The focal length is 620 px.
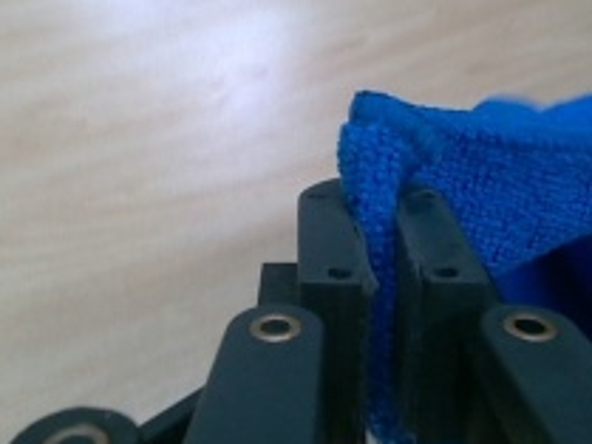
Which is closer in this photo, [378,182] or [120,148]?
[378,182]

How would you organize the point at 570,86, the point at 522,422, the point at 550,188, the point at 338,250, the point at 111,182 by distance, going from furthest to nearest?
1. the point at 570,86
2. the point at 111,182
3. the point at 550,188
4. the point at 338,250
5. the point at 522,422

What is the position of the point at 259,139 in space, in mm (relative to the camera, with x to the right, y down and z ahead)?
(-17, -39, 288)

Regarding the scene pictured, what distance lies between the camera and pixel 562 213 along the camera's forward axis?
133 mm

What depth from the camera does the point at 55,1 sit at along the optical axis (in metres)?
0.349

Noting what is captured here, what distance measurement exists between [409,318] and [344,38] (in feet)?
0.994

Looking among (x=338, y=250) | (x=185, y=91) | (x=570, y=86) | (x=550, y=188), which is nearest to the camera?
(x=338, y=250)

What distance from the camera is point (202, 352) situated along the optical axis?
0.692ft

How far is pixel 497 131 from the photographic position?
0.403ft

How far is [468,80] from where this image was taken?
13.57 inches

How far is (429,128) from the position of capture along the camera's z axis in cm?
11.7

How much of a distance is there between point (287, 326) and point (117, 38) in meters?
0.298

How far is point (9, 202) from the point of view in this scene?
0.245m

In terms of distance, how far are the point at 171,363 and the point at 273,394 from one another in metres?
0.153

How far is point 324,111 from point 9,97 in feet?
0.493

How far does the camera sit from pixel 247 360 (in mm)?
67

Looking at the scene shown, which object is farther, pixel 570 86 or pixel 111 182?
pixel 570 86

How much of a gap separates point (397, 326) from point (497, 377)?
0.023 meters

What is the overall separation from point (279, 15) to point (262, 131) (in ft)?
0.367

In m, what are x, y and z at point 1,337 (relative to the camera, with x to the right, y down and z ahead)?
(-0.097, 0.038, 0.205)

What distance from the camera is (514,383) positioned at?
6.3 cm

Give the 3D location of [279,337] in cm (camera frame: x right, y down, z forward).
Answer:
(-0.2, 1.3, 7.1)

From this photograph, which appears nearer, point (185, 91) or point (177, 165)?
point (177, 165)
